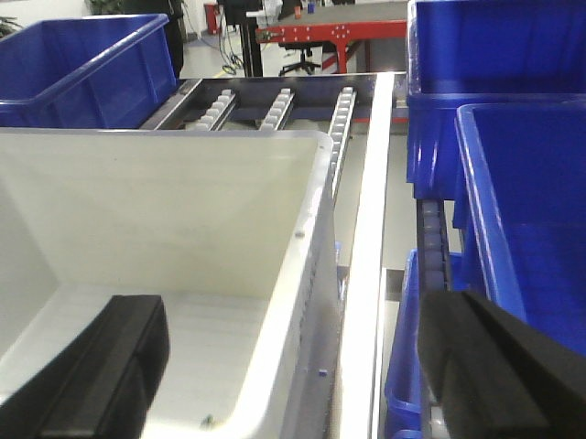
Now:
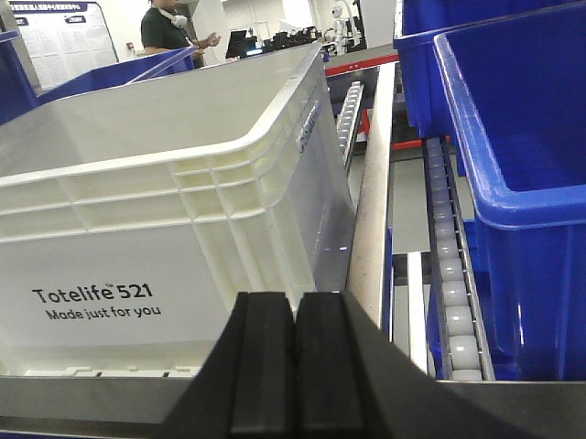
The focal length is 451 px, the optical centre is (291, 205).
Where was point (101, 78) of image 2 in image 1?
[54, 33]
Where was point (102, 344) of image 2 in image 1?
out of view
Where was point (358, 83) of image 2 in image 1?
[350, 90]
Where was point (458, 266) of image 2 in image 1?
hidden
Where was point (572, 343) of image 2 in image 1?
out of view
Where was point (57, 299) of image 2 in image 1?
out of view
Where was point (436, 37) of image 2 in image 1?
[460, 109]
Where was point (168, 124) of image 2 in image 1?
[126, 185]
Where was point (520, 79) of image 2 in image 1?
[544, 171]
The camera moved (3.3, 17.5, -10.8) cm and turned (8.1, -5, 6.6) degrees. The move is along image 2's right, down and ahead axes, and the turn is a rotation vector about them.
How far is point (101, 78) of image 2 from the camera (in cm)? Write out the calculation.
In image 1: (54, 33)
Lens distortion: small
With the camera's turn undone = (54, 33) rotated by (-8.1, 5, -6.6) degrees = (97, 132)
Shift in y = 132 - 78 = 54 px
Pixels from centre = 132 - 205 = -73 px
Depth = (focal length × move down - pixels from centre × move ahead) / shift = (451 × 17.5 - (-73) × (-10.8)) / 54 = (7892.5 - 788.4) / 54 = 7104.1 / 54 = 131.6 cm
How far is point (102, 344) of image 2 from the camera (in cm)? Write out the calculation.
In image 1: out of view, so can't triangulate
Depth ≈ 43.2 cm
